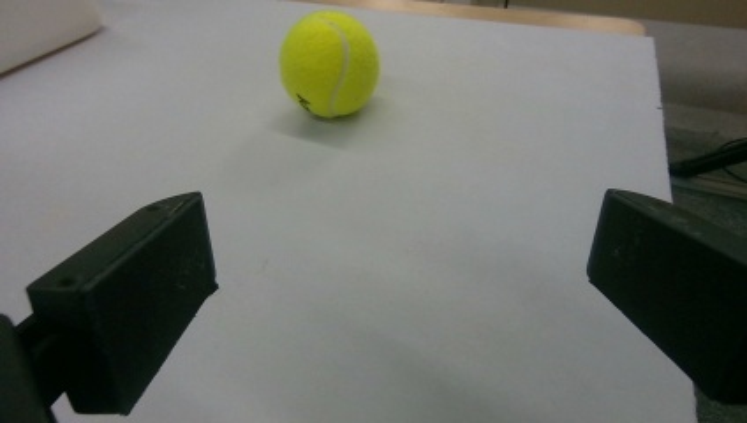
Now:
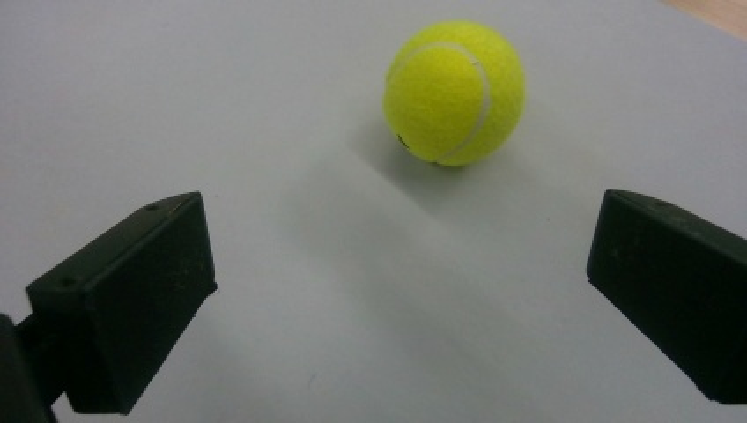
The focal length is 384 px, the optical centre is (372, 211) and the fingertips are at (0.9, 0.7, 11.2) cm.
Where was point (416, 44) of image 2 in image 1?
[295, 28]
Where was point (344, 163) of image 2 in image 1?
[263, 136]
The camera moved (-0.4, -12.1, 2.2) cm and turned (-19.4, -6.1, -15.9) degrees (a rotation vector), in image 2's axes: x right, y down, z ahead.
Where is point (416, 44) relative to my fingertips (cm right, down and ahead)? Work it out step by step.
Match in image 1: (295, 28)
Lens distortion: small
Without the rotation = (295, 28) rotated by (19.4, 6.1, 15.9) degrees = (409, -180)
Shift in y = -180 - 44 = -224 px
Pixels from centre = -180 - 211 = -391 px
Depth = (focal length * move down - pixels from centre * move ahead) / shift = (384 * (-12.1) - (-391) * 2.2) / (-224) = (-4646.4 - (-860.2)) / (-224) = -3786.2 / (-224) = 16.9 cm
Right of the camera = (x - centre x) * depth / focal length = (416 - 372) * 16.9 / 384 = 1.9 cm
Down from the camera = (y - centre y) * depth / focal length = (44 - 211) * 16.9 / 384 = -7.3 cm
Offset = (right, down, depth) - fingertips = (1.9, -7.3, 16.9) - (0.9, 0.7, 11.2) = (1.0, -8.0, 5.7) cm
Between the fingers? no
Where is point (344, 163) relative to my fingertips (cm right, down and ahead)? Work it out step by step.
Match in image 1: (263, 136)
Lens distortion: small
Without the rotation = (263, 136) rotated by (19.4, 6.1, 15.9) degrees = (340, -36)
Shift in y = -36 - 163 = -199 px
Pixels from centre = -36 - 211 = -247 px
Depth = (focal length * move down - pixels from centre * move ahead) / shift = (384 * (-12.1) - (-247) * 2.2) / (-199) = (-4646.4 - (-543.4)) / (-199) = -4103 / (-199) = 20.6 cm
Right of the camera = (x - centre x) * depth / focal length = (344 - 372) * 20.6 / 384 = -1.5 cm
Down from the camera = (y - centre y) * depth / focal length = (163 - 211) * 20.6 / 384 = -2.6 cm
Offset = (right, down, depth) - fingertips = (-1.5, -2.6, 20.6) - (0.9, 0.7, 11.2) = (-2.4, -3.3, 9.4) cm
Between the fingers? no
